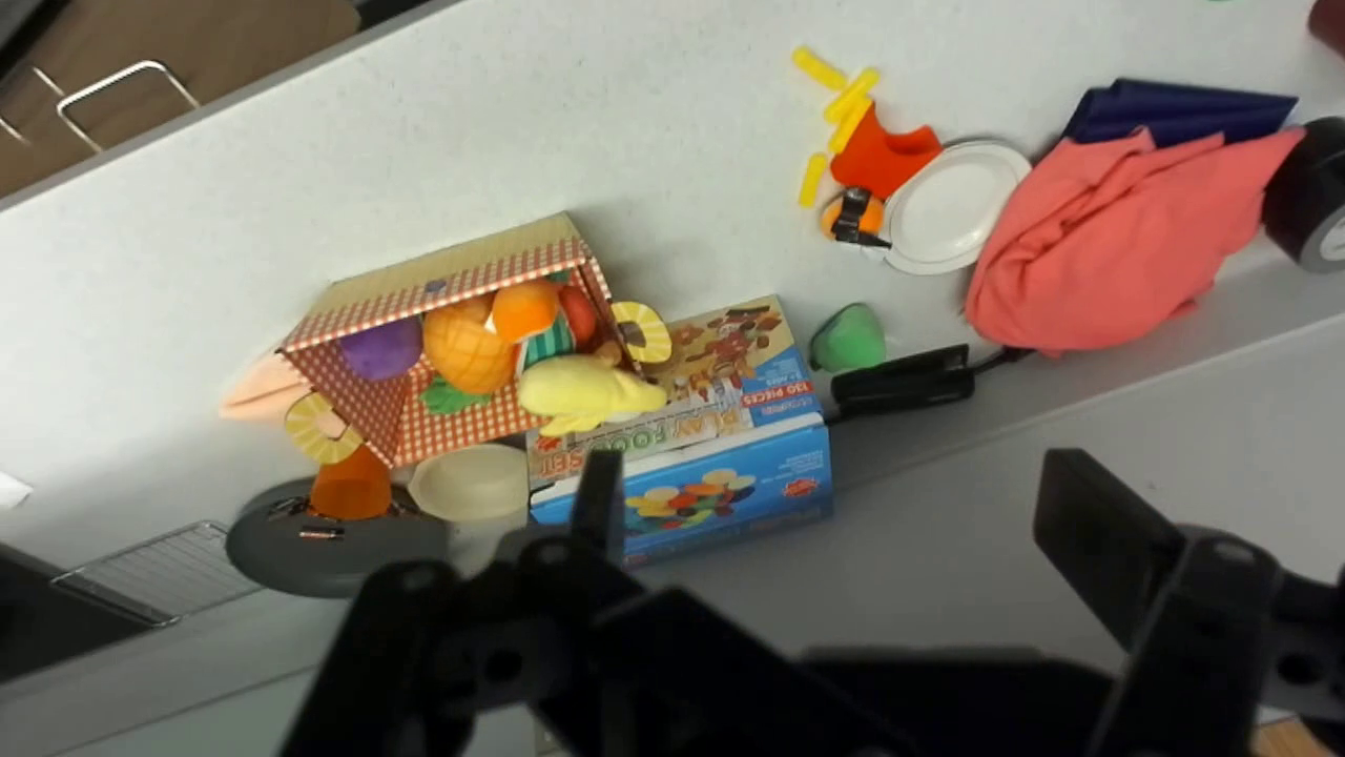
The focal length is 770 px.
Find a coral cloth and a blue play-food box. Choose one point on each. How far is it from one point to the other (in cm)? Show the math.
Coral cloth: at (1128, 217), depth ≈ 73.5 cm
Blue play-food box: at (726, 487), depth ≈ 74.2 cm
Gap across the image ≈ 46.1 cm
Depth gap = 74.2 - 73.5 = 0.7 cm
Straight-line distance = sqrt(gap across the image^2 + depth gap^2) = sqrt(46.1^2 + 0.7^2) = 46.1 cm
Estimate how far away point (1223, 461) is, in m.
0.781
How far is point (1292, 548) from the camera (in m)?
0.719
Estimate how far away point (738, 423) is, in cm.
71.0
